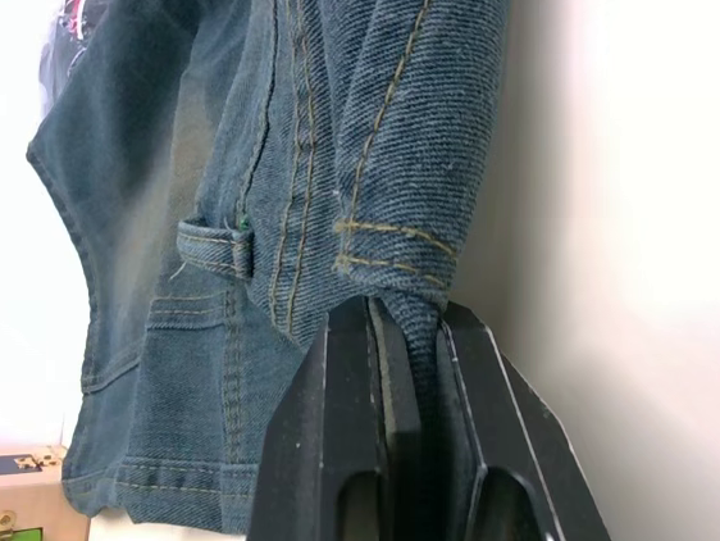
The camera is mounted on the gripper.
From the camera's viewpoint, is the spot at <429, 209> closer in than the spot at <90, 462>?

Yes

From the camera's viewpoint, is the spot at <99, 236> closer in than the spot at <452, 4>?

No

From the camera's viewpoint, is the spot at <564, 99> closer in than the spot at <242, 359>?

Yes

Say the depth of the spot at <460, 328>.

73 millimetres

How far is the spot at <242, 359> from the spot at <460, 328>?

92 millimetres

